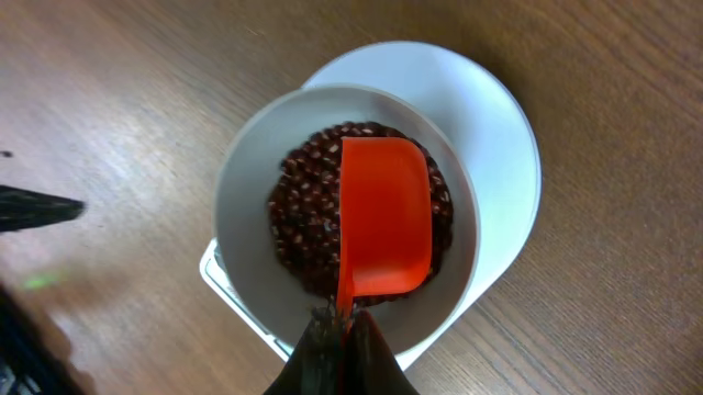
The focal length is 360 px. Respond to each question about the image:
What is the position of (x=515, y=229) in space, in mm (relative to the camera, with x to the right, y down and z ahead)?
(81, 16, 171)

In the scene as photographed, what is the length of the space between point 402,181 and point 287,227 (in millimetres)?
91

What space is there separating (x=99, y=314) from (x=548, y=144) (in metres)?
0.394

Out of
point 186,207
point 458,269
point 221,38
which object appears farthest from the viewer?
point 186,207

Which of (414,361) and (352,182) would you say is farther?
(414,361)

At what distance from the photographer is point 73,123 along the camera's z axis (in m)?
0.317

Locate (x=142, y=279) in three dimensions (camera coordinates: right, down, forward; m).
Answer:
(-0.179, 0.072, 0.307)

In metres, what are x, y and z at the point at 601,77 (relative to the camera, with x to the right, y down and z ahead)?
(0.133, -0.063, 0.186)

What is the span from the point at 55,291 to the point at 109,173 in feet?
0.471

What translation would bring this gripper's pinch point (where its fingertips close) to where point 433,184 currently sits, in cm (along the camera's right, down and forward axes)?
(4.1, -4.0, 7.7)

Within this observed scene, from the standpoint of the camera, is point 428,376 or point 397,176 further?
point 428,376

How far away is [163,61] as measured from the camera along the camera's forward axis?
27.8 centimetres

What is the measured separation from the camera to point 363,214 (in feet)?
0.400

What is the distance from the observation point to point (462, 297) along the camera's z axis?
0.459 ft

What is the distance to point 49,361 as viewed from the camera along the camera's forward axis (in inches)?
14.10

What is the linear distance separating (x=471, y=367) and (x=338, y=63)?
0.654ft

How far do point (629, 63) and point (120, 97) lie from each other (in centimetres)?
35.5

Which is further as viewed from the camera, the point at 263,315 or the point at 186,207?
the point at 186,207

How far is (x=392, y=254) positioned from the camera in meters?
0.122

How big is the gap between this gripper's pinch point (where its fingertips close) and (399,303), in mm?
87

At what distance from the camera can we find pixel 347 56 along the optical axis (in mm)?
192

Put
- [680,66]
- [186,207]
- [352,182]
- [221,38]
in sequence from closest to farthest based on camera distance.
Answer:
[352,182] → [680,66] → [221,38] → [186,207]

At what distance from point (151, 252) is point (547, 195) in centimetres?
30.1

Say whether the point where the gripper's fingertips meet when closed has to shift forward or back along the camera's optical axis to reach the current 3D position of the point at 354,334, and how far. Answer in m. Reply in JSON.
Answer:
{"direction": "back", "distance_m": 0.017}

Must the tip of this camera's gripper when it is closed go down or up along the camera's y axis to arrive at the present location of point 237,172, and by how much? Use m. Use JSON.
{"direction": "up", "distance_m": 0.046}

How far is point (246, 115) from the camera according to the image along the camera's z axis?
0.258 metres

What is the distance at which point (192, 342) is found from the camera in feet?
0.969
